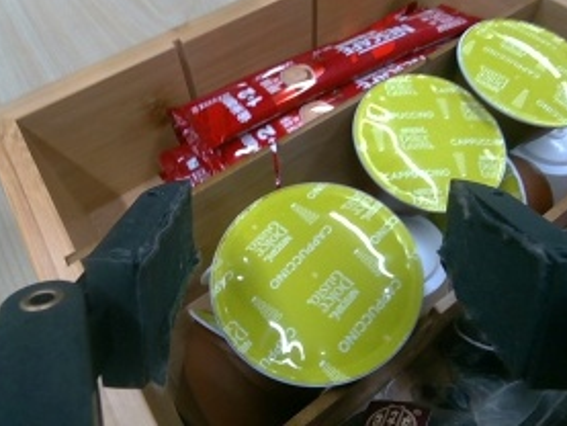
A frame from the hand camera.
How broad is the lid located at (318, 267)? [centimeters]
about 5.1 cm
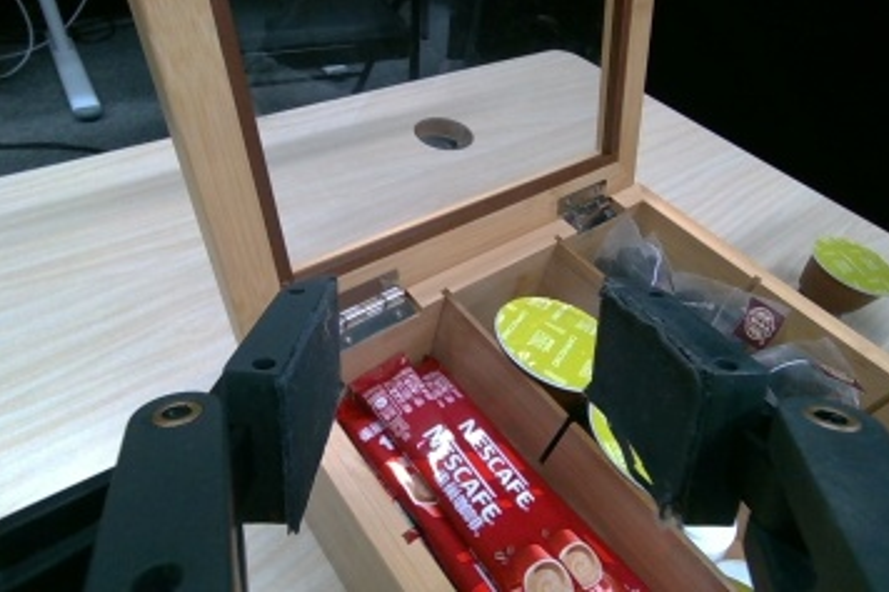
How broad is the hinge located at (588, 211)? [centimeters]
about 2.0 cm
